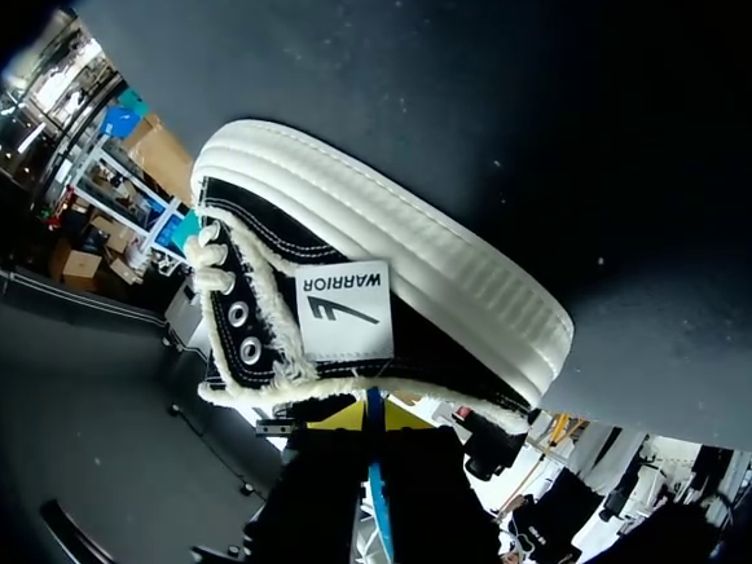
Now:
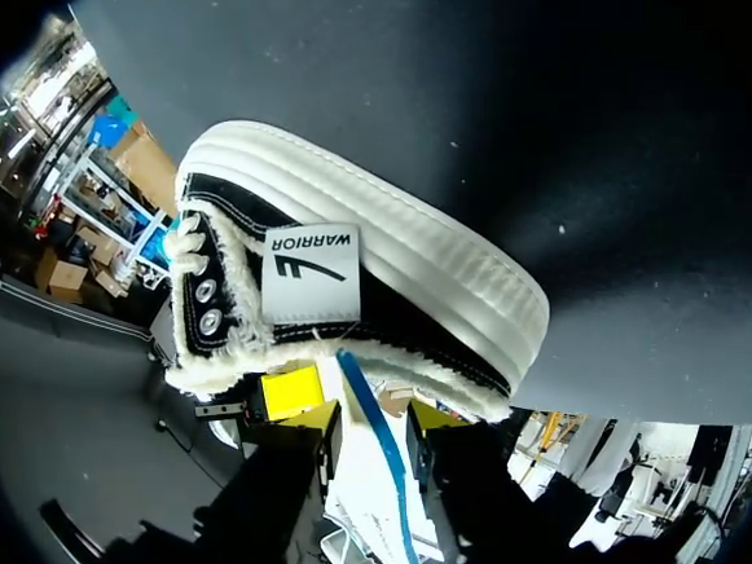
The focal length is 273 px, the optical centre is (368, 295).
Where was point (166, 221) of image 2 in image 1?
[181, 209]
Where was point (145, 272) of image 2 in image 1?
[160, 258]
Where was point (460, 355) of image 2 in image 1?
[486, 382]
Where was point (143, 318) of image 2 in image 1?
[157, 304]
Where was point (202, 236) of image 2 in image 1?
[224, 247]
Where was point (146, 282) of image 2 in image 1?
[162, 269]
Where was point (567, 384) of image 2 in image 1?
[582, 397]
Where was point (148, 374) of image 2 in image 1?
[162, 359]
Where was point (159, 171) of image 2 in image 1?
[174, 160]
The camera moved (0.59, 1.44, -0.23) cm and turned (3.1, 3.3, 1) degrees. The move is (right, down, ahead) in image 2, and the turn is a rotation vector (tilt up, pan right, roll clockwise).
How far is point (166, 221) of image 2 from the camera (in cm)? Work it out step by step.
In image 1: (181, 209)
Lens distortion: too large to triangulate
Depth ≈ 204.8 cm
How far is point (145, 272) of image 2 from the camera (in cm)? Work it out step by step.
In image 1: (160, 258)
Lens distortion: too large to triangulate
Depth ≈ 217.2 cm
